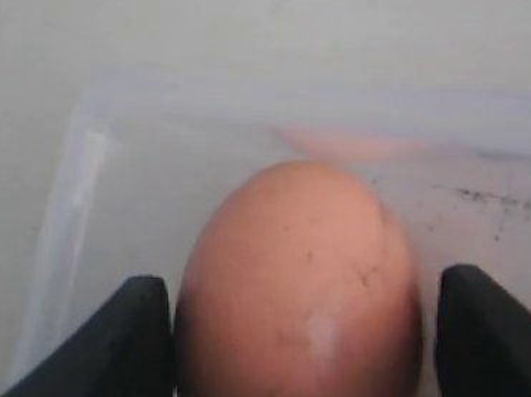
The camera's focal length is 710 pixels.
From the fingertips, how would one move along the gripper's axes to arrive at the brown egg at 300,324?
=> 0.1 centimeters left / 1.1 centimeters up / 1.5 centimeters back.
